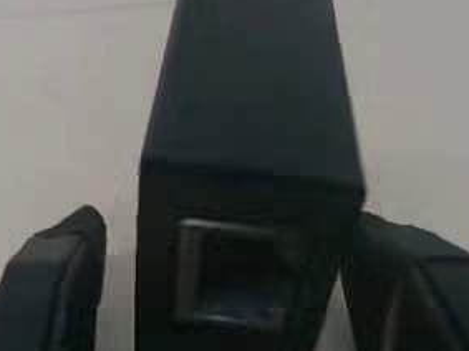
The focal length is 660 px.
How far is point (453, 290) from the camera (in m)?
0.073
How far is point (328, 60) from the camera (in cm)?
9.1
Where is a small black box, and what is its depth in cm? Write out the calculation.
Position in the image: (249, 201)
Edge pixels: (138, 207), (351, 234)
Size in pixels = sqrt((351 - 138)^2 + (234 - 207)^2) = 215 px
Real size: about 2.4 cm
Distance from the camera = focal length * real size / size in pixels = 660 * 2.4 / 215 = 7.4 cm
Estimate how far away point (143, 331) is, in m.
0.082
